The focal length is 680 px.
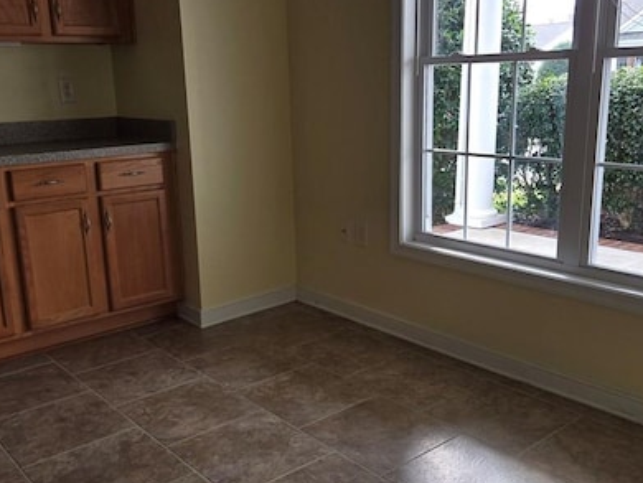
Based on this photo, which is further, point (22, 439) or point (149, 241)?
point (149, 241)

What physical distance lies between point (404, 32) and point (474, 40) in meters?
0.32

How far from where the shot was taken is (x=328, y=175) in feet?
11.3

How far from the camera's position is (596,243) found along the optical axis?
97.7 inches

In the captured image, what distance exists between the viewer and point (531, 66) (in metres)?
2.56

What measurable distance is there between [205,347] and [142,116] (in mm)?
1230

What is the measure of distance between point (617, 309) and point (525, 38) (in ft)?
3.45

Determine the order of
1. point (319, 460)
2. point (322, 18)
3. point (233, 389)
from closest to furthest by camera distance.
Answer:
point (319, 460) → point (233, 389) → point (322, 18)

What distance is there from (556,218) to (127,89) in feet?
7.39

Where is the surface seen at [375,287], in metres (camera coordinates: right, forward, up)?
(0.26, 3.32, -0.23)

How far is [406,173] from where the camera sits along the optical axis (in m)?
3.06

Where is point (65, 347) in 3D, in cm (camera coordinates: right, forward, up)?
(-119, 319, -49)

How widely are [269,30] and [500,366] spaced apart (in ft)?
6.38

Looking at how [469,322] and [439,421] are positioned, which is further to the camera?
[469,322]

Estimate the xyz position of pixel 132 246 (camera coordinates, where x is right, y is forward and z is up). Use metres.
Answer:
(-0.90, 3.27, -0.02)

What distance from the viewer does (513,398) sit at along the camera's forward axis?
257 centimetres

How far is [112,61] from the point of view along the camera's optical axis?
3.64 meters

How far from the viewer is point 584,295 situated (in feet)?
8.03

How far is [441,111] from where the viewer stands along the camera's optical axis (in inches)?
116

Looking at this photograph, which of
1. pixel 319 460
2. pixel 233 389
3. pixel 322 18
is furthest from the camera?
pixel 322 18

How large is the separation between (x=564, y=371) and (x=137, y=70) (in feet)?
8.06

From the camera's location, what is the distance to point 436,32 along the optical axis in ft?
9.49

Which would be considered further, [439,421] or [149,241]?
[149,241]
